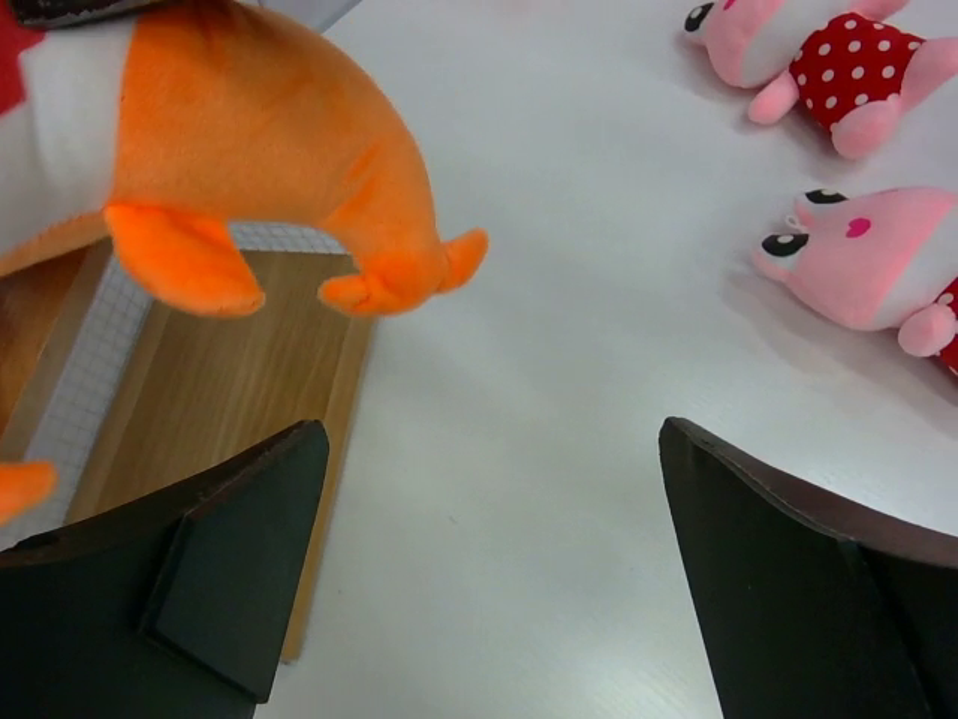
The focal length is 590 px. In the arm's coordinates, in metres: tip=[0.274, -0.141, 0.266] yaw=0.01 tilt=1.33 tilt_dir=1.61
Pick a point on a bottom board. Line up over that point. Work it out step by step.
Bottom board: at (207, 388)
Where the gripper would land: (546, 561)
Error right in the picture ≈ -0.246 m
Error up in the picture ≈ 0.123 m
Picture right, in the arm's axes = (cos(yaw), sin(yaw)) = (cos(0.01), sin(0.01)) = (1.000, 0.010)
Picture up, in the arm's axes = (-sin(yaw), cos(yaw)) = (-0.010, 1.000)
Move = error right × picture right + error up × picture up = -0.246 × (1.000, 0.010) + 0.123 × (-0.010, 1.000) = (-0.247, 0.121) m
Goal = tip + move = (0.274, -0.141) + (-0.247, 0.121) = (0.027, -0.020) m
Length of the move = √((-0.247)² + 0.121²) = 0.275 m
Lined up before moving (within 0.02 m)? 0.275 ≥ 0.02, so no
